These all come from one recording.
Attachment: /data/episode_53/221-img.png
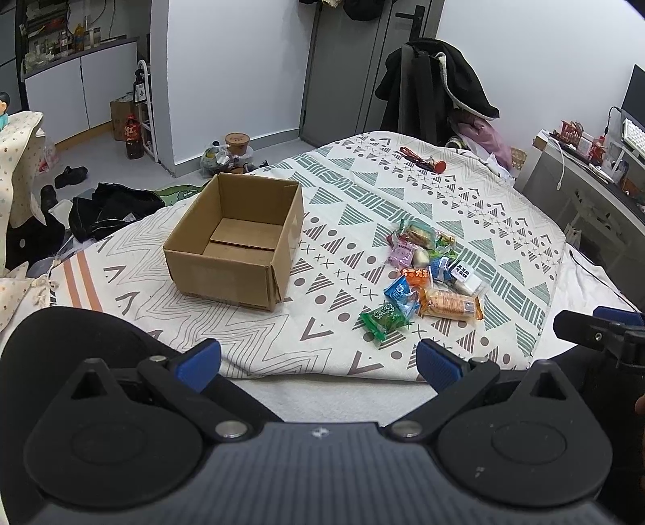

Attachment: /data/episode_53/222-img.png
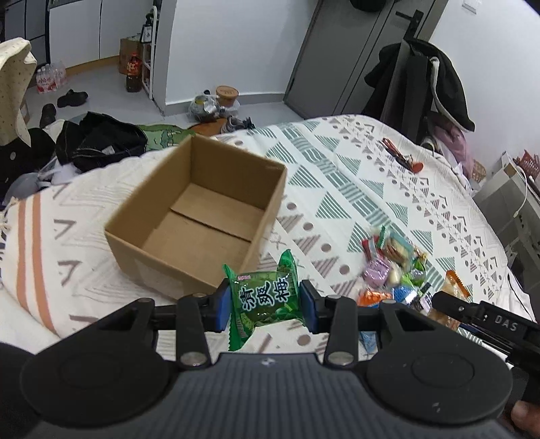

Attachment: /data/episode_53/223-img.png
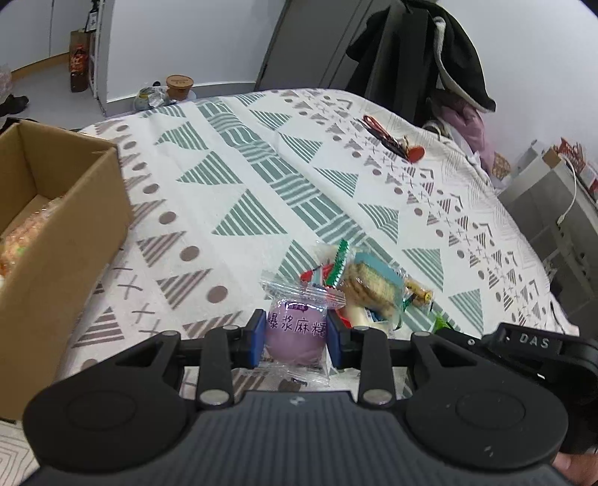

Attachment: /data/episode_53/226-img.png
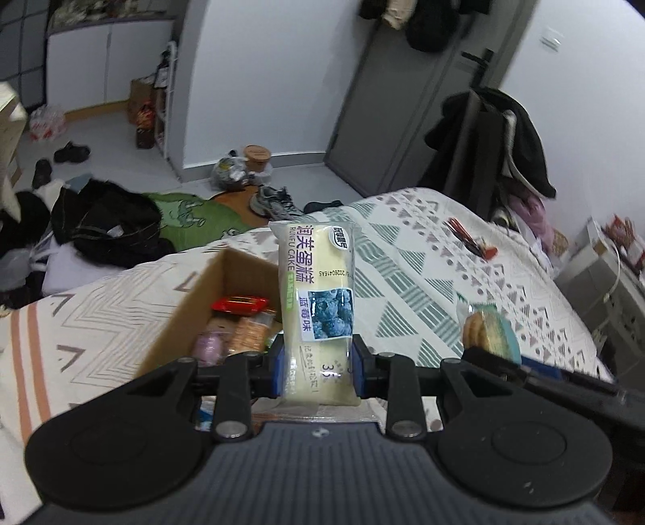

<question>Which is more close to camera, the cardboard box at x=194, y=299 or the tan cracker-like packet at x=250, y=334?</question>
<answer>The cardboard box</answer>
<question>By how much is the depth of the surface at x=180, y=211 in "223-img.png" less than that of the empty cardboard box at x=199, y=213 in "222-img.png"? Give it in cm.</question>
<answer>12 centimeters</answer>
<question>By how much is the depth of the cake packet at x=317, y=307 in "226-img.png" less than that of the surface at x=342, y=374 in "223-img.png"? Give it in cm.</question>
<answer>6 centimeters</answer>
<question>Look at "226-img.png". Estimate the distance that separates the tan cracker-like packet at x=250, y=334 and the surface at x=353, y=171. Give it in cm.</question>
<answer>About 152 centimeters</answer>
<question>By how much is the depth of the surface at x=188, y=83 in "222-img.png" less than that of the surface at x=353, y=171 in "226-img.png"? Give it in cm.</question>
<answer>47 centimeters</answer>
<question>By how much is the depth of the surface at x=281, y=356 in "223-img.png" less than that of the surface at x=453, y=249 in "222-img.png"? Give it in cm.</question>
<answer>33 centimeters</answer>
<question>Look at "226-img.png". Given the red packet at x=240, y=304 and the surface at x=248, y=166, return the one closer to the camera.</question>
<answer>The red packet at x=240, y=304</answer>
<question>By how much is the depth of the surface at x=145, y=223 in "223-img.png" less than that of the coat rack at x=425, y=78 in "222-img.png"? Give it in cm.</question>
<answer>38 centimeters</answer>
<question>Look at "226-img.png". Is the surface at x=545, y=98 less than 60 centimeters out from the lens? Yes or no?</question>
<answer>No</answer>
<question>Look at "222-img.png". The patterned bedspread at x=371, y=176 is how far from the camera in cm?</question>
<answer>About 56 centimeters</answer>
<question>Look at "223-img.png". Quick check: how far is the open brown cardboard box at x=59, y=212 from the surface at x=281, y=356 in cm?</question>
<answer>About 15 centimeters</answer>
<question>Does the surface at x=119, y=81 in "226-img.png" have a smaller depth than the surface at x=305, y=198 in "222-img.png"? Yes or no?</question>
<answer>No</answer>
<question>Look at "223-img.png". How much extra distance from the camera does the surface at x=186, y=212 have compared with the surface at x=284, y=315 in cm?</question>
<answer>About 12 centimeters</answer>
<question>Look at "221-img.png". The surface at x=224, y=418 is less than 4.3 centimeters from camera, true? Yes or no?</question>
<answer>No</answer>
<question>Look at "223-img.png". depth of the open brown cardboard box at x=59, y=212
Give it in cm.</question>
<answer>About 12 centimeters</answer>
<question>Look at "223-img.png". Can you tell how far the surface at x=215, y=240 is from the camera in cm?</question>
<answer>About 25 centimeters</answer>
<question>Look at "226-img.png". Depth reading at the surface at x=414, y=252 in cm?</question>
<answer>About 59 centimeters</answer>
